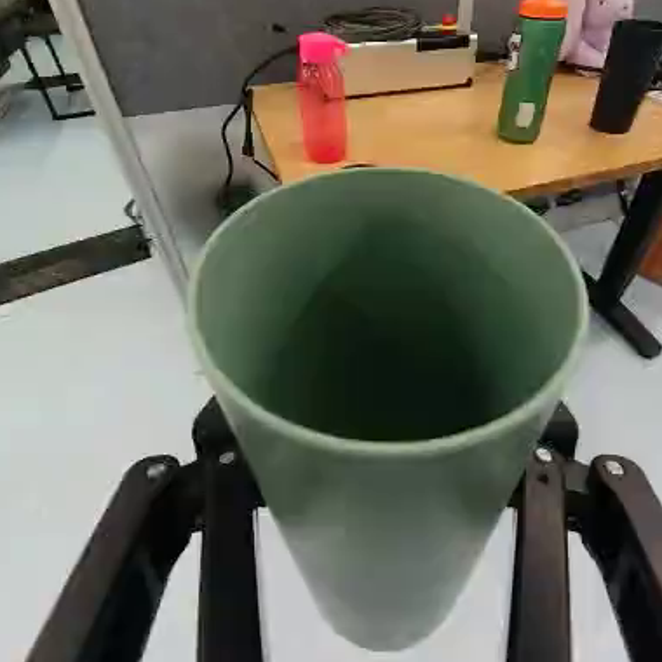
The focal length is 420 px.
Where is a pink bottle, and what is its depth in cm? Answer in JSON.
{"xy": [323, 101], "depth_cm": 60.1}
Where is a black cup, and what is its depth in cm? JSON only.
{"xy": [629, 81], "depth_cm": 69.5}
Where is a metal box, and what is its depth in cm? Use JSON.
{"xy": [408, 67], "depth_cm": 89.1}
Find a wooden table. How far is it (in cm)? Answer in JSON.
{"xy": [425, 147], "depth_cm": 70.0}
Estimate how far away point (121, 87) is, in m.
0.90
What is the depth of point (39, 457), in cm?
101.3
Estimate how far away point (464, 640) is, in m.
0.77
